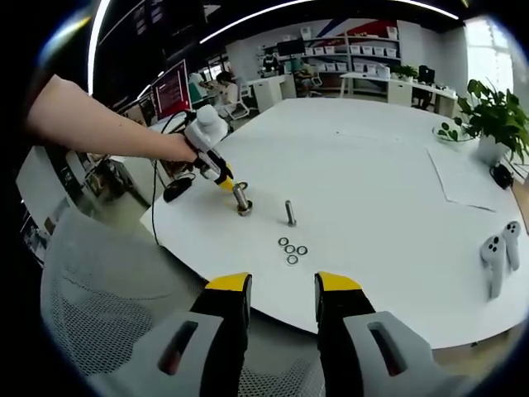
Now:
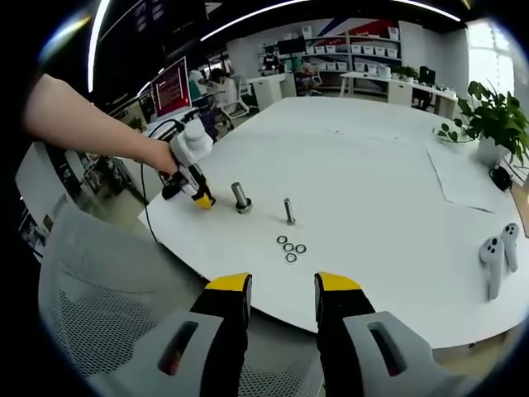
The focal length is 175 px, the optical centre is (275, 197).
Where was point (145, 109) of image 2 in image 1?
[146, 112]
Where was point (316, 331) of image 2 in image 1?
[316, 331]
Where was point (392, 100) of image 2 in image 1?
[392, 100]
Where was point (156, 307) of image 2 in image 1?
[158, 309]
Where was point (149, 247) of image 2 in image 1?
[150, 251]
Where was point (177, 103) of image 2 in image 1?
[177, 106]
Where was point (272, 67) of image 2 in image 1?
[271, 69]
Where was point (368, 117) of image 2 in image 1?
[368, 118]
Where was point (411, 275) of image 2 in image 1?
[412, 275]
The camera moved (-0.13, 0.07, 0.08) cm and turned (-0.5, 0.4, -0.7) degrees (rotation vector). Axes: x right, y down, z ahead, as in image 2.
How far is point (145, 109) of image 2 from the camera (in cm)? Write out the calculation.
Match in image 1: (146, 112)
Lens distortion: too large to triangulate
Estimated depth ~ 334.7 cm
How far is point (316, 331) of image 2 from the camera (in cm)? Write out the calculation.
Match in image 1: (316, 331)
Lens distortion: too large to triangulate
Estimated depth ~ 17.9 cm
